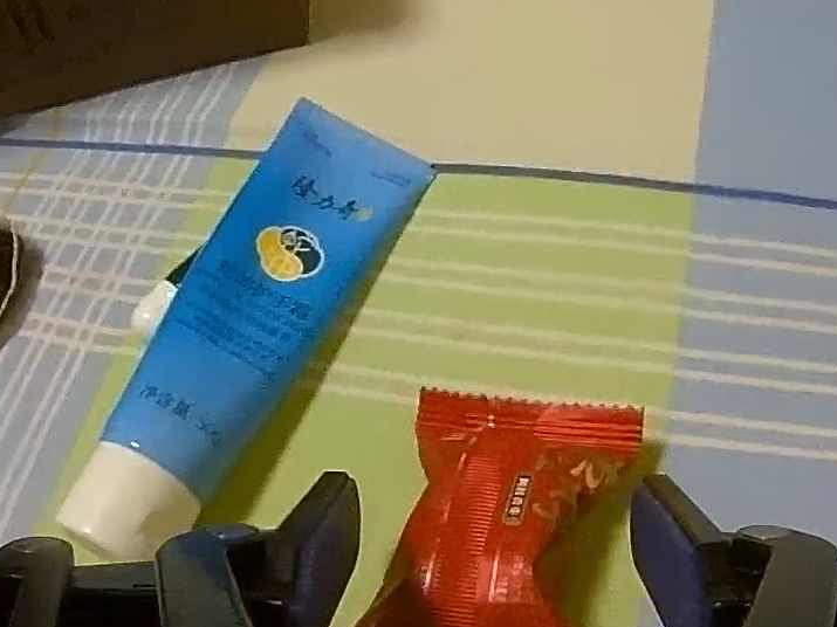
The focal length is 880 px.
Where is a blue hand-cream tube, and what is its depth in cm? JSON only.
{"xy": [263, 318], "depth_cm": 20.9}
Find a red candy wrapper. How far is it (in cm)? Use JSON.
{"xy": [498, 558], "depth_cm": 14.4}
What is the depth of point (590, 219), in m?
0.237
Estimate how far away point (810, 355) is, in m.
0.206
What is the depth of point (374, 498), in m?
0.196
